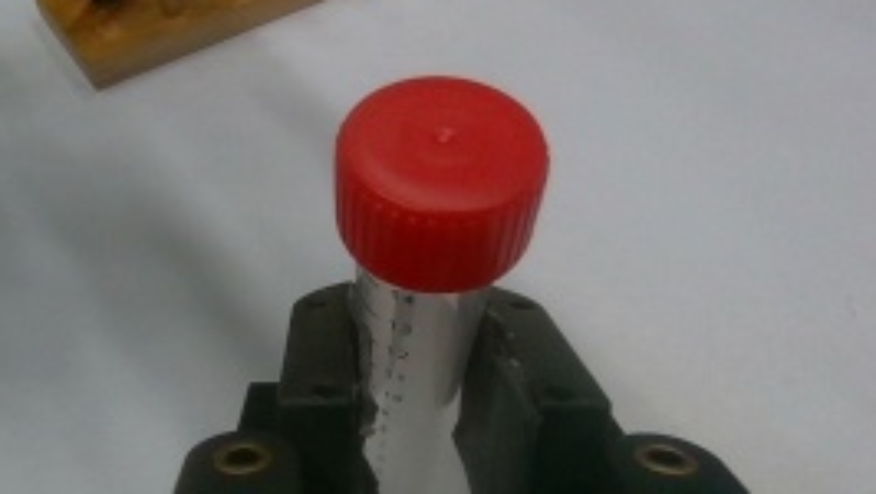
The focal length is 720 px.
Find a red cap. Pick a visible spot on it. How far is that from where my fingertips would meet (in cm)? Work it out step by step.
Where the fingertips would meet: at (398, 350), depth ≈ 11.2 cm
Red cap: at (442, 143), depth ≈ 5.7 cm
Forward = object depth − fingertip depth = 5.7 − 11.2 = -5.5 cm
Right of the fingertips ≈ -0.1 cm
Down from the fingertips ≈ -2.0 cm
Total distance = √(forward² + right² + down²) = √((-5.5)² + (-0.1)² + (-2.0)²) = 5.9 cm
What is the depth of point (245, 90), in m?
0.309
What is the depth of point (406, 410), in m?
0.094
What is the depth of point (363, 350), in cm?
8.8
